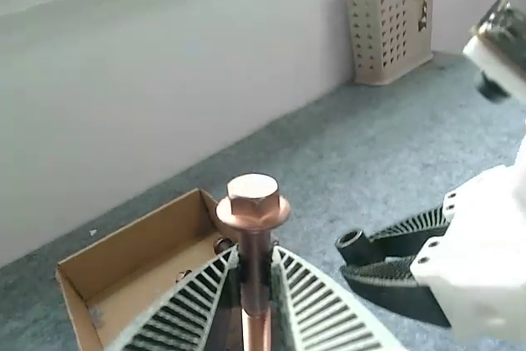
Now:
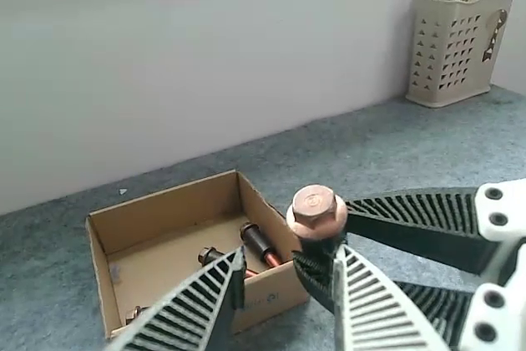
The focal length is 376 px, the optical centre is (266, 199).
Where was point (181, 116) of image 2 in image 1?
[136, 145]
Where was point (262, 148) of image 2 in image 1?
[224, 159]
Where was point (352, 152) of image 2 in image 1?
[312, 145]
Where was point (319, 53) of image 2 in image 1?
[260, 55]
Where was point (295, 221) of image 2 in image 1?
moved
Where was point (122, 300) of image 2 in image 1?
[106, 339]
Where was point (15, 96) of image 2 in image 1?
out of view
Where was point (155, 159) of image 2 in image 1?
[119, 193]
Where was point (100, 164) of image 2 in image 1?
[64, 210]
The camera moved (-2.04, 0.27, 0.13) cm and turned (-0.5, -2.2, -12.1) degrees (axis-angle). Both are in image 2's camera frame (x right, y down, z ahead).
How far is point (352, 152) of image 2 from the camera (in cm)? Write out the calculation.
Same point in image 1: (312, 145)
Lens distortion: small
With the camera's turn undone = (312, 145) rotated by (0.5, 2.2, 12.1) degrees = (337, 154)
Parallax in x = 337 - 352 = -15 px
Pixels from centre = 337 - 266 = 71 px
Depth = (focal length * move right - pixels from centre * move ahead) / parallax = (376 * (-2.04) - 71 * 0.13) / (-15) = (-767.04 - 9.23) / (-15) = -776.27 / (-15) = 51.8 cm
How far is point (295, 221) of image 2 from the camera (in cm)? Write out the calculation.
Same point in image 1: it moved, so can't triangulate
Estimated depth: about 13.1 cm
